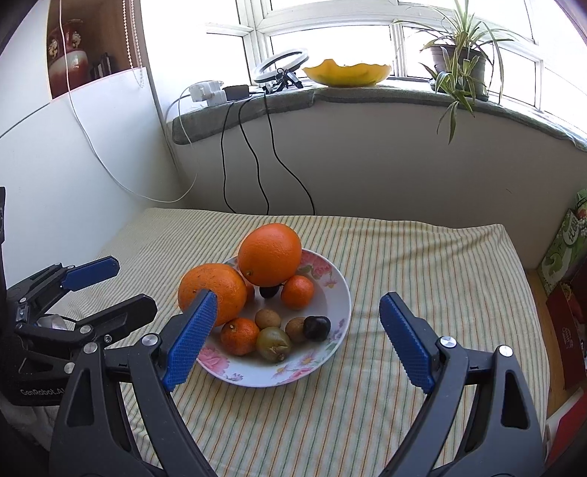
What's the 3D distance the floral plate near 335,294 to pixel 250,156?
39.3 centimeters
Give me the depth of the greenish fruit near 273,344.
18.8 centimeters
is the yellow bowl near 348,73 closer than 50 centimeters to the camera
Yes
